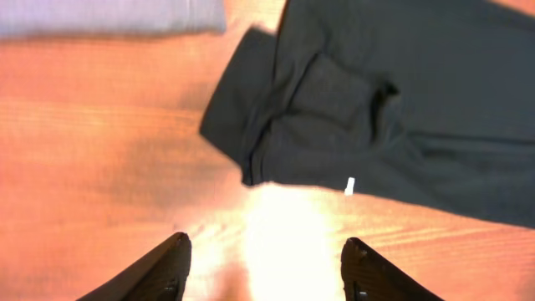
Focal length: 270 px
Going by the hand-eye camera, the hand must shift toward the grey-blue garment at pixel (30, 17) up.
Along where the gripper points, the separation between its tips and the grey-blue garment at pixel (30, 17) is 229 mm.
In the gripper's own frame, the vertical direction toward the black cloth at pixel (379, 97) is down.
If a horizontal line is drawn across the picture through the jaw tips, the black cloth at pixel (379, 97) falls above it.
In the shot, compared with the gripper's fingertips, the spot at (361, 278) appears lower.
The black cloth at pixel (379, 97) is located 346 mm from the end effector's fingertips.
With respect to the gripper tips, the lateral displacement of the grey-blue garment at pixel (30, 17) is 238 mm left.
